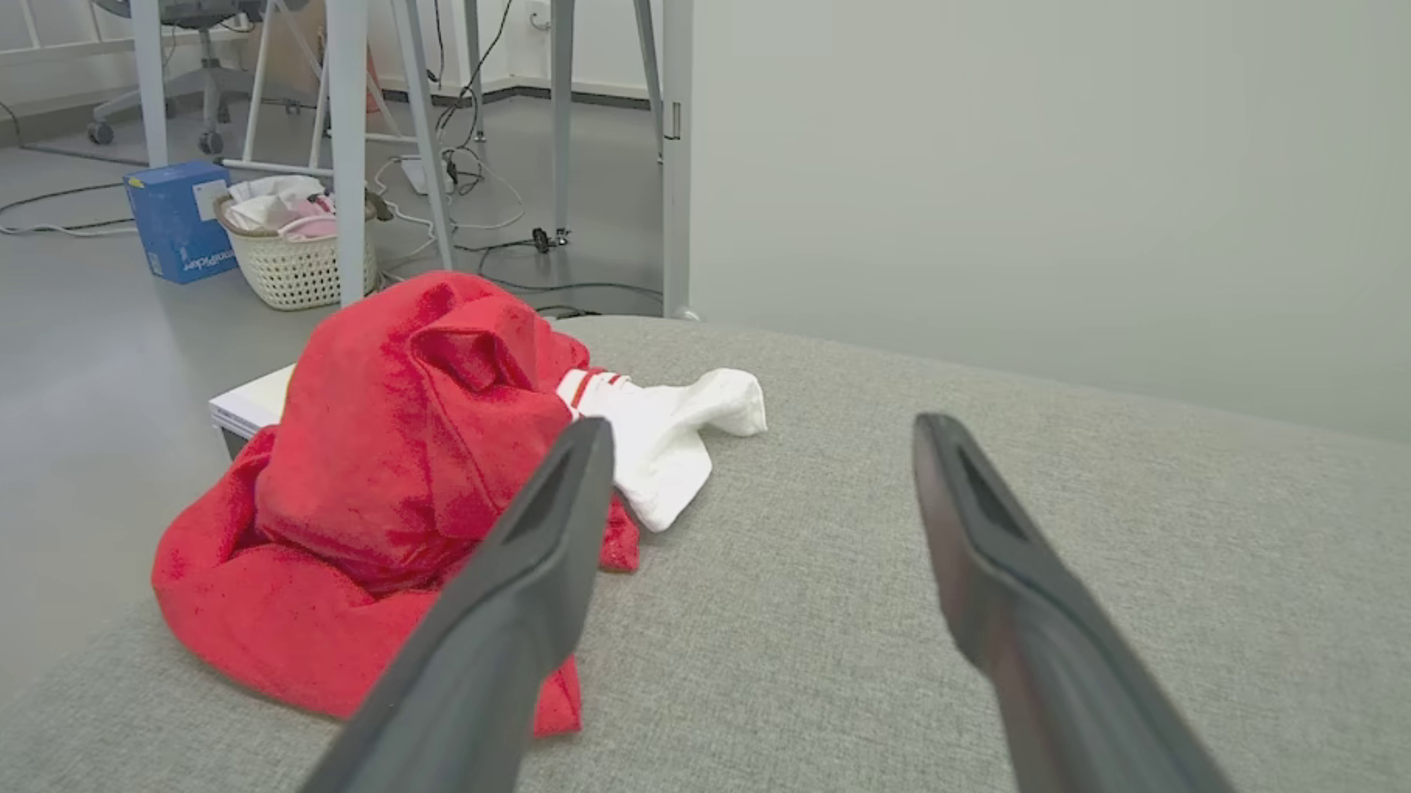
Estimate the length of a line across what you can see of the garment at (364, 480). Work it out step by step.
True size ≈ 16.0 cm
Endpoints: (222, 672), (504, 292)
Apparent size = √((504 − 222)² + (672 − 292)²) = 473 px
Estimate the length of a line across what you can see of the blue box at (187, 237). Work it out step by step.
True size ≈ 21.5 cm
Endpoints: (174, 164), (195, 280)
Apparent size = √((195 − 174)² + (280 − 164)²) = 118 px
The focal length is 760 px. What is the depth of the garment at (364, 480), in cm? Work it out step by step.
Depth = focal length × true size ÷ apparent size = 760 × 16.0 ÷ 473 = 25.7 cm
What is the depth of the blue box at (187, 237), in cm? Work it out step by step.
Depth = focal length × true size ÷ apparent size = 760 × 21.5 ÷ 118 = 138.5 cm
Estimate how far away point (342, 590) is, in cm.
25.5
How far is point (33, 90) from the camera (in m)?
2.327
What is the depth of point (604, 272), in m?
1.569
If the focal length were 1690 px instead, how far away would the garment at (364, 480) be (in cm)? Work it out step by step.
Depth = focal length × true size ÷ apparent size = 1690 × 16.0 ÷ 473 = 57.2 cm
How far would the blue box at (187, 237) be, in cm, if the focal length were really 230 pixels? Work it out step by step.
Depth = focal length × true size ÷ apparent size = 230 × 21.5 ÷ 118 = 41.9 cm
